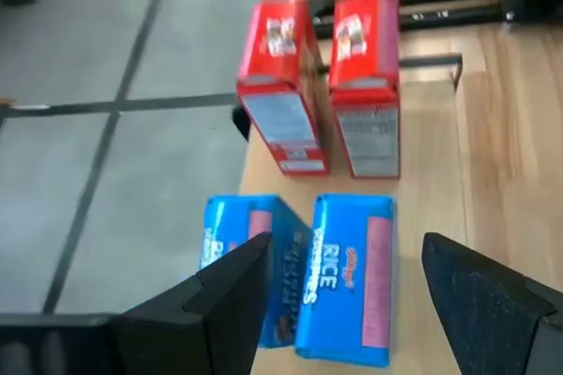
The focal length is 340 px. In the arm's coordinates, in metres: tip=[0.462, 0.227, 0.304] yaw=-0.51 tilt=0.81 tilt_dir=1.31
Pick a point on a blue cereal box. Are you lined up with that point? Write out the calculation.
Blue cereal box: at (346, 298)
Where the gripper would land if it went straight down: (369, 271)
Gap right in the image ≈ -0.010 m
Gap up in the image ≈ -0.010 m
Image right, in the arm's axes = (cos(yaw), sin(yaw)) = (cos(-0.51), sin(-0.51)) = (0.873, -0.488)
Image up, in the arm's axes = (-sin(yaw), cos(yaw)) = (0.488, 0.873)
Move = gap right × image right + gap up × image up = -0.010 × (0.873, -0.488) + (-0.010) × (0.488, 0.873) = (-0.014, -0.004) m
Target = tip + move = (0.462, 0.227) + (-0.014, -0.004) = (0.448, 0.223) m
Length of the move = √((-0.014)² + (-0.004)²) = 0.015 m
Lined up (within 0.02 m)? 0.015 < 0.02, so yes
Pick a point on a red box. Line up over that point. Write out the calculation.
Red box: at (365, 46)
Where the gripper would land if it went straight down: (369, 271)
Gap right in the image ≈ 0.005 m
Gap up in the image ≈ 0.122 m
Image right, in the arm's axes = (cos(yaw), sin(yaw)) = (cos(-0.51), sin(-0.51)) = (0.873, -0.488)
Image up, in the arm's axes = (-sin(yaw), cos(yaw)) = (0.488, 0.873)
Move = gap right × image right + gap up × image up = 0.005 × (0.873, -0.488) + 0.122 × (0.488, 0.873) = (0.064, 0.104) m
Target = tip + move = (0.462, 0.227) + (0.064, 0.104) = (0.526, 0.331) m
Length of the move = √(0.064² + 0.104²) = 0.122 m
Already lined up (within 0.02 m)? 0.122 ≥ 0.02, so no
